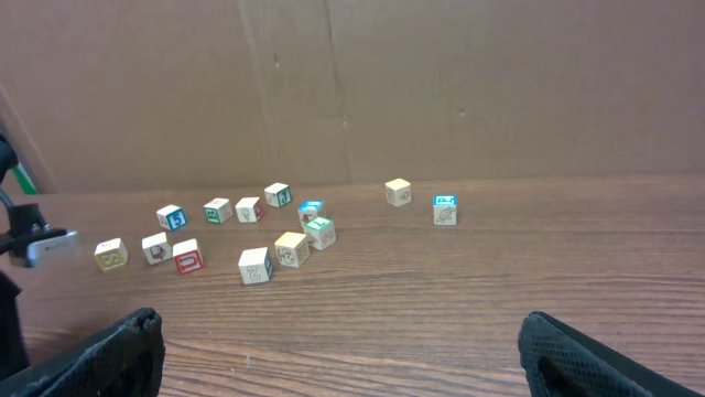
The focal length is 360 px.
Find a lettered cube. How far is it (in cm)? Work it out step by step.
Location: (292, 244)
Opposite edges: (292, 233), (292, 266)
Apparent span = 266 - 233 = 33 px
Real span: about 4.1 cm
Distance from the camera = focal length * real span / apparent span = 360 * 4.1 / 33 = 44.7 cm
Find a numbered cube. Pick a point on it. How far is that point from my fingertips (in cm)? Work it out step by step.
Where the fingertips would meet: pixel (348, 328), depth: about 9.5 cm
Numbered cube: pixel (256, 260), depth: about 41.4 cm
Ahead = object depth - fingertip depth = 41.4 - 9.5 = 31.9 cm
Right of the fingertips: about -10.8 cm
Down from the fingertips: about 3.9 cm
Straight-line distance = sqrt(ahead^2 + right^2 + down^2) = sqrt(31.9^2 + (-10.8)^2 + 3.9^2) = 33.9 cm
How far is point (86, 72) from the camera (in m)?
0.707
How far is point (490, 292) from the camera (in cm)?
35.8
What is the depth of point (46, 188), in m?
0.898
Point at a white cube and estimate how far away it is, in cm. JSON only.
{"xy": [155, 244], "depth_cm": 48.1}
